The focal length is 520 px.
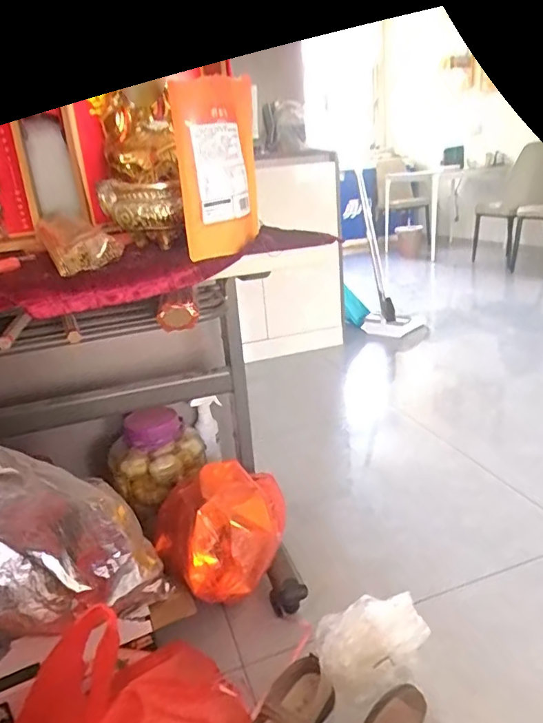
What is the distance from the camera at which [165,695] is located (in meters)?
0.67

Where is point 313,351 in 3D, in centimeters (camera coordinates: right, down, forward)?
(19.8, -4.7, 245.6)

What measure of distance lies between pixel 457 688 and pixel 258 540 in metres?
0.39

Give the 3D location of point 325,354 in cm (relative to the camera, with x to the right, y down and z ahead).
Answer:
(25.9, -3.5, 247.4)

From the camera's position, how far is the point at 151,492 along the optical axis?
1085 millimetres

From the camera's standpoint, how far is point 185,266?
655 mm

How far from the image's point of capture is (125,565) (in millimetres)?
677

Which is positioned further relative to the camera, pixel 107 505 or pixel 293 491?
pixel 293 491

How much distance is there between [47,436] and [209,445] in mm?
380

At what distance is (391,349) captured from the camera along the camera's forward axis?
253.5 cm

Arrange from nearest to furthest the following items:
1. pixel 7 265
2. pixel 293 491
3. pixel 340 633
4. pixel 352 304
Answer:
pixel 7 265
pixel 340 633
pixel 293 491
pixel 352 304

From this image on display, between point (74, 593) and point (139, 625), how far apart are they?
0.18 metres

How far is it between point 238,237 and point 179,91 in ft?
0.62

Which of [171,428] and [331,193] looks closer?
[171,428]

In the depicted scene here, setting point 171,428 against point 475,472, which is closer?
point 171,428

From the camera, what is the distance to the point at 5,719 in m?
0.76

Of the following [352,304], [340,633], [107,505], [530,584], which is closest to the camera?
[107,505]

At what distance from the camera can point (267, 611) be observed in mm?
1021

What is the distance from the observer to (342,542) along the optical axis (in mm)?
1154

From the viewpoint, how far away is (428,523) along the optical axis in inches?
47.85

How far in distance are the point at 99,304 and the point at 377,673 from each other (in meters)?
0.73

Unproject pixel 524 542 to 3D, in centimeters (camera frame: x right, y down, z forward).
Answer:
(55.2, 39.5, 112.8)
